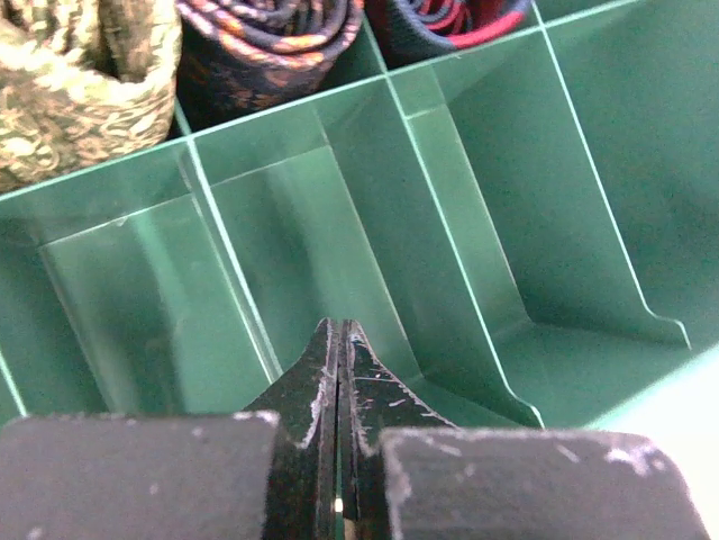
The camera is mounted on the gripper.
[request] How far into the scene is the spot at (335,353), counting from the camera in cm?
[reply] 11.6 centimetres
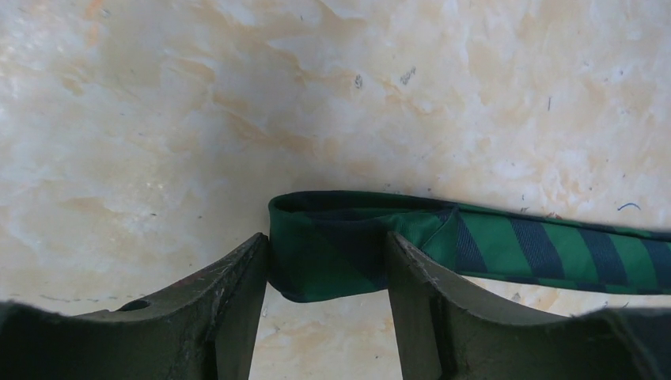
[request] How far into the scene is the spot at (5,233), counting from the camera in cm?
[reply] 13.0 centimetres
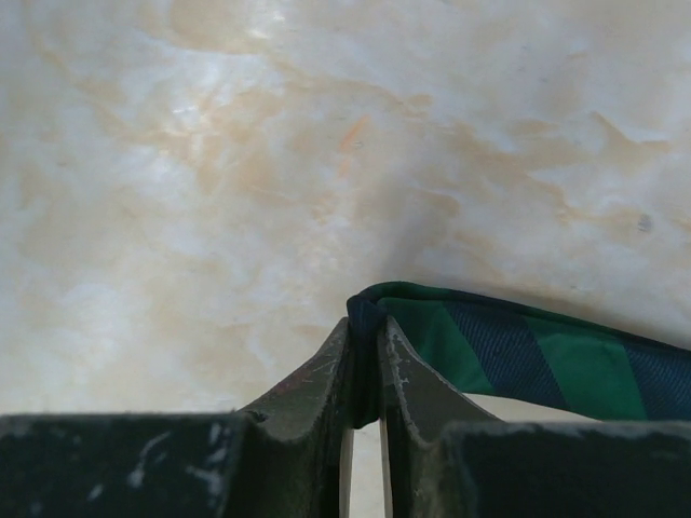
[request] How far into the scene is the spot at (459,154), counting from the camera in cm?
[reply] 15.8 centimetres
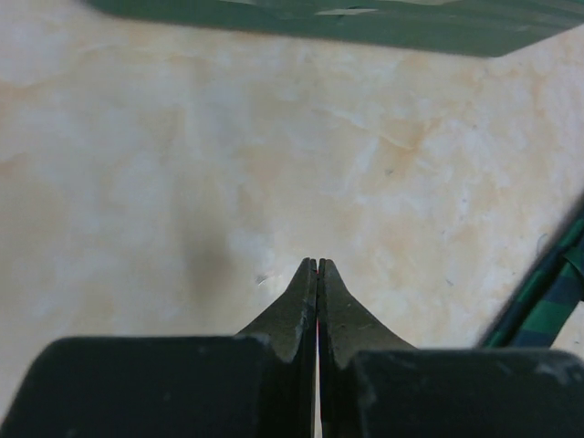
[request] How far into the scene is the spot at (253,187), counting from the camera in cm?
[reply] 19.3 centimetres
